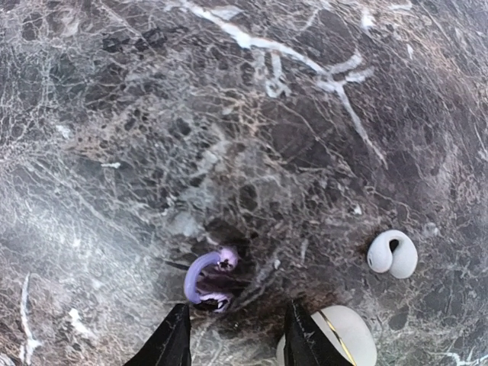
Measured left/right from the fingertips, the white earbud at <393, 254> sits 0.077 meters to the right.
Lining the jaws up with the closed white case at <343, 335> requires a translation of 0.046 meters to the right and 0.013 meters down.
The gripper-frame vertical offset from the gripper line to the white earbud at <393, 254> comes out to 0.008 meters up.
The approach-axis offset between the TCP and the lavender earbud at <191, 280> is 0.014 meters.
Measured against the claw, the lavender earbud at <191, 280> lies left.
